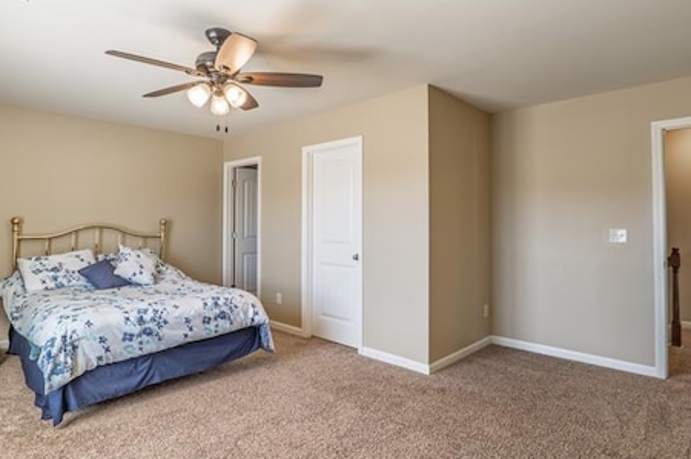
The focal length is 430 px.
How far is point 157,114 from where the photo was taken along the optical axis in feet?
14.4

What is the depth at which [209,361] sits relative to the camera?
3.41m

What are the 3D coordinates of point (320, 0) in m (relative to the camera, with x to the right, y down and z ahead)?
(-0.14, -1.21, 2.24)

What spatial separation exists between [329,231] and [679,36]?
10.2ft

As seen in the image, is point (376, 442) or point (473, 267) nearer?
point (376, 442)

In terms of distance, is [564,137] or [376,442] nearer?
[376,442]

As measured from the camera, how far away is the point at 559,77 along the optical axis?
3.63 m

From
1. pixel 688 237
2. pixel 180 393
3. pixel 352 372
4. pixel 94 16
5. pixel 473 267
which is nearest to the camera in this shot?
pixel 94 16

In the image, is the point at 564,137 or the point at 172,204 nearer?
the point at 564,137

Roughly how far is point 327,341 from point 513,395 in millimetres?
1886

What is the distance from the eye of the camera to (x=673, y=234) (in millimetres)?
5649

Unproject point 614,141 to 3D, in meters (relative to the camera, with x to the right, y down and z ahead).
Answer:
(2.37, -0.79, 4.12)

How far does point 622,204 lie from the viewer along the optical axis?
13.5ft

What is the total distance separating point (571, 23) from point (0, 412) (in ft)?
14.2

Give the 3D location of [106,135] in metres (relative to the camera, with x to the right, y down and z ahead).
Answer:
(-2.74, -1.07, 4.65)

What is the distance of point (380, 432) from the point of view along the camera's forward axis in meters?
2.71

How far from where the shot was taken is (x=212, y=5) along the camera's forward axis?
224 cm

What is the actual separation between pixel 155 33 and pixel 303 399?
264cm

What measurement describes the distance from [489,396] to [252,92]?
311 cm

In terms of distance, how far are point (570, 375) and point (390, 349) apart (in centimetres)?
146

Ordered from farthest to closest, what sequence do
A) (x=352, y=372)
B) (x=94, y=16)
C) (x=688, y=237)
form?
1. (x=688, y=237)
2. (x=352, y=372)
3. (x=94, y=16)

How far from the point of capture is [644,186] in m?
4.01

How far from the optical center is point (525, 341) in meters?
4.62
